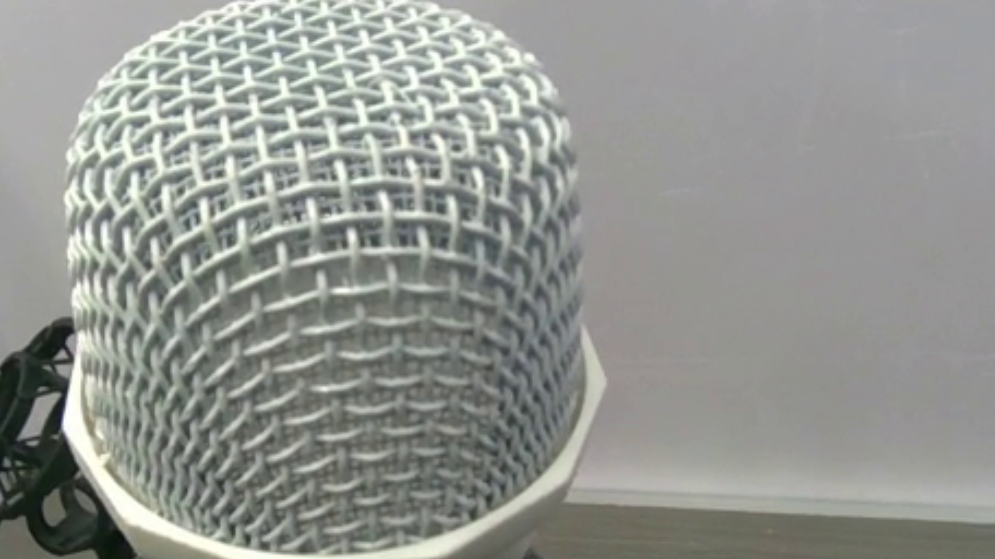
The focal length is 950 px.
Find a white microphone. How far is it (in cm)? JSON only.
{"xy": [334, 383], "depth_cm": 7.4}
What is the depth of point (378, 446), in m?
0.076
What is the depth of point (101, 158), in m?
0.074
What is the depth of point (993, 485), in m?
0.603
